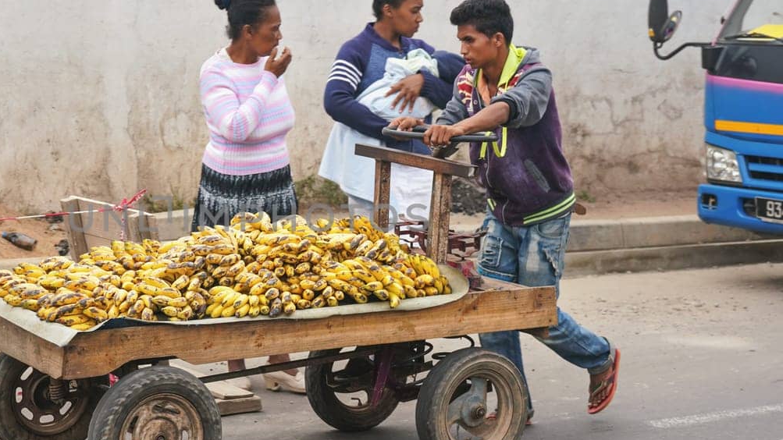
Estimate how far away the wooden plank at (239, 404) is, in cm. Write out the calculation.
Opposite edges: (218, 408), (262, 403)
Real size ~ 20.9 cm
Size in pixels = sqrt((262 - 218)**2 + (408 - 403)**2) = 44 px
Focal length ~ 1260 px
Depth = focal length * real size / size in pixels = 1260 * 20.9 / 44 = 598.5 cm
